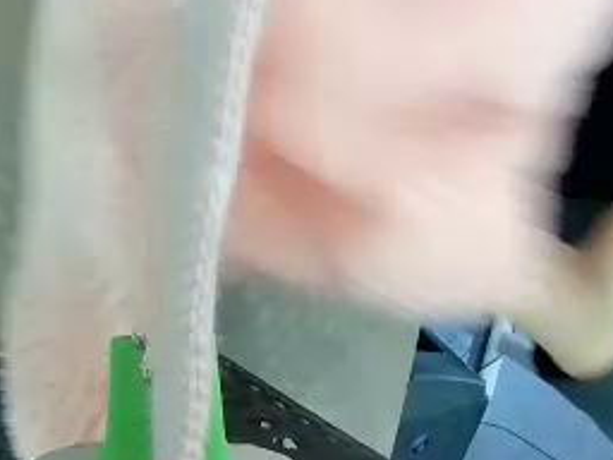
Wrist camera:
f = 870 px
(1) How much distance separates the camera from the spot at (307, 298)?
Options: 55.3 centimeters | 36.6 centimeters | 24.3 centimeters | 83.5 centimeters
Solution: 55.3 centimeters
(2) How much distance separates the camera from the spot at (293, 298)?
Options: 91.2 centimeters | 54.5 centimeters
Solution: 54.5 centimeters
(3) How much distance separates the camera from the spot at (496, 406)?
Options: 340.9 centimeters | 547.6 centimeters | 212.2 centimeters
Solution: 212.2 centimeters
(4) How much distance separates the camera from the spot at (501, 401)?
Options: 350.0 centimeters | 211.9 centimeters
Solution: 211.9 centimeters
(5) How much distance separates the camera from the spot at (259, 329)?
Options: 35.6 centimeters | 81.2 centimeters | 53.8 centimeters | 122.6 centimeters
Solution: 53.8 centimeters
